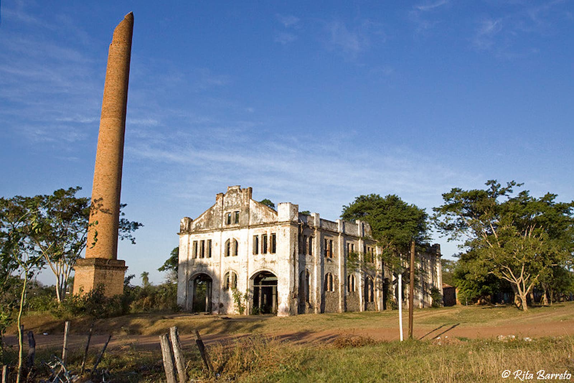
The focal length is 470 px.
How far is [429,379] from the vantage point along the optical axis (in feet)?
30.5

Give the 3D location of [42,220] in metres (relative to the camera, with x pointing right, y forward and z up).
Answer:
(-4.16, 7.95, -0.49)

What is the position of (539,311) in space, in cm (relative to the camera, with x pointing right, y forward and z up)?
(1767, 3272, -840)

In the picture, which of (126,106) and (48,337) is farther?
(126,106)

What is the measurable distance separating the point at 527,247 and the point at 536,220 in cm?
517

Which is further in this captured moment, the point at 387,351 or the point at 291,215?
the point at 291,215

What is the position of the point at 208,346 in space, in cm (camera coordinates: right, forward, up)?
(-270, 1611, -532)

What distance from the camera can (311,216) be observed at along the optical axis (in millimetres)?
34125

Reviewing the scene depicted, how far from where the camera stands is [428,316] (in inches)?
1224

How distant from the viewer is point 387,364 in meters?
11.4

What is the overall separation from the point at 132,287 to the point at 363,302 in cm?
2008

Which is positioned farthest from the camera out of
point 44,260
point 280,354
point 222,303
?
point 222,303

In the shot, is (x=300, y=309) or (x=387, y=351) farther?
(x=300, y=309)

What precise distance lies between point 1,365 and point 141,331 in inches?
555

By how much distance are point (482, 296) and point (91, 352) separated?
150ft

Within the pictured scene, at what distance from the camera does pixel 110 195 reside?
27.6 m

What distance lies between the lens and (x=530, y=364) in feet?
33.2

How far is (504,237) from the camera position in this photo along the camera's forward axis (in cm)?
3459

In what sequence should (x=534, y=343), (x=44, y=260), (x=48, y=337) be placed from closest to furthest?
(x=534, y=343) → (x=48, y=337) → (x=44, y=260)

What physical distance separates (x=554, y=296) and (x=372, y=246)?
91.6 feet

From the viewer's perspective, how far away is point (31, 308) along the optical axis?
28844mm

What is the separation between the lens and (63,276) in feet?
101

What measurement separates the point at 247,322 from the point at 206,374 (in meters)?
16.2
